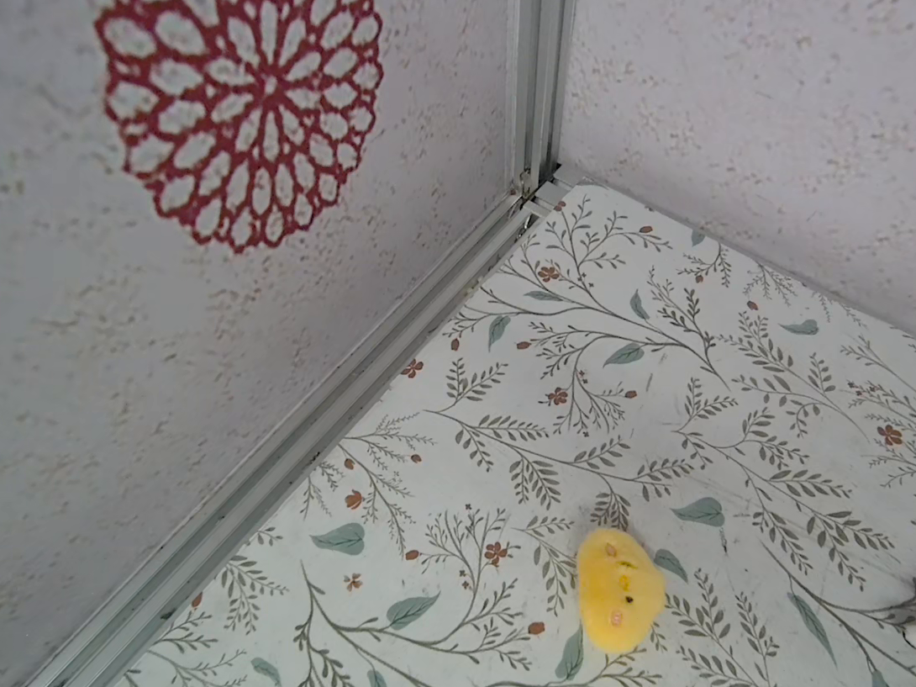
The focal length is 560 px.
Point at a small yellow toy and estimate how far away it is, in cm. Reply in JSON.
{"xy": [618, 577], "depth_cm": 30.8}
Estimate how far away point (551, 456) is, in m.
0.372
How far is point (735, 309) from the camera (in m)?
0.428
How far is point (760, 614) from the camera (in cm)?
32.3
